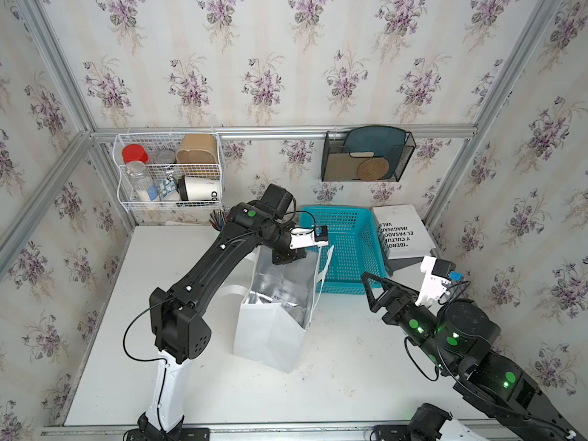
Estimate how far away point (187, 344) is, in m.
0.524
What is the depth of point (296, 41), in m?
0.813
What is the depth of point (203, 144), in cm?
91.1
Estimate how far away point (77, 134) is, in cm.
92.2
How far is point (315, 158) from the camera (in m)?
1.070
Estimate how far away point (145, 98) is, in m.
0.912
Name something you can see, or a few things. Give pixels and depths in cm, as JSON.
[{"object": "red lid jar", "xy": [132, 152], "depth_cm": 94.0}, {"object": "teal plate in organizer", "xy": [378, 142], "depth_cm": 94.5}, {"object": "clear plastic bottle", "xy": [140, 182], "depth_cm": 93.3}, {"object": "white book with text", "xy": [404, 234], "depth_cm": 108.7}, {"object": "round cork coaster", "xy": [369, 169], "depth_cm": 99.3}]
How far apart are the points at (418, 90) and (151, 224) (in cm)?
104.2
